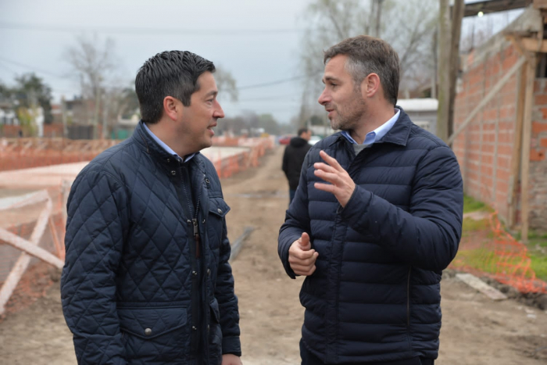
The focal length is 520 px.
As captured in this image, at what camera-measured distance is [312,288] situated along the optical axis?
2.36 m

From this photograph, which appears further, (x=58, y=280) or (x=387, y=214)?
(x=58, y=280)

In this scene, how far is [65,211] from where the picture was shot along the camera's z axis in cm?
662

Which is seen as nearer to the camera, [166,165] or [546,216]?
[166,165]

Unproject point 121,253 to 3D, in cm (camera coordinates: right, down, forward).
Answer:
(-61, 29, 209)

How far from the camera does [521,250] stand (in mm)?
8078

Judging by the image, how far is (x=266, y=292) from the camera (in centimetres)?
667

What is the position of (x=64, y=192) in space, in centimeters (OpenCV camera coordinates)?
(-274, 13, 684)

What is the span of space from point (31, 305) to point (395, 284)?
4827 millimetres

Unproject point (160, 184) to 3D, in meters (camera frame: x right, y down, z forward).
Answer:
(-0.47, 0.01, 2.19)

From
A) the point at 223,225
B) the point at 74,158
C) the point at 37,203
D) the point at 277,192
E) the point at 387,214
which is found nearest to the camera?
the point at 387,214

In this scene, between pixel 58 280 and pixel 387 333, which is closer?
pixel 387 333

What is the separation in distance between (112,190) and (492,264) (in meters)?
6.96

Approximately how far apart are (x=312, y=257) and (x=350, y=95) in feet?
2.40

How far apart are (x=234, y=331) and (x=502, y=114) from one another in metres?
9.34

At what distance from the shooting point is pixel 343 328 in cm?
224

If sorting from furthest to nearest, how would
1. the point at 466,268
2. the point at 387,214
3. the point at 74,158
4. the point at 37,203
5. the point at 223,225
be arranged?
1. the point at 74,158
2. the point at 466,268
3. the point at 37,203
4. the point at 223,225
5. the point at 387,214

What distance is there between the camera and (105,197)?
2023mm

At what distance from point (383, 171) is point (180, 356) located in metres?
1.16

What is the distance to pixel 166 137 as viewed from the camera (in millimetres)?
2273

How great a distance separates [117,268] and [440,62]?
9706mm

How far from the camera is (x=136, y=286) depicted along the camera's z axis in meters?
2.11

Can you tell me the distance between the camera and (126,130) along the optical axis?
75.1 m
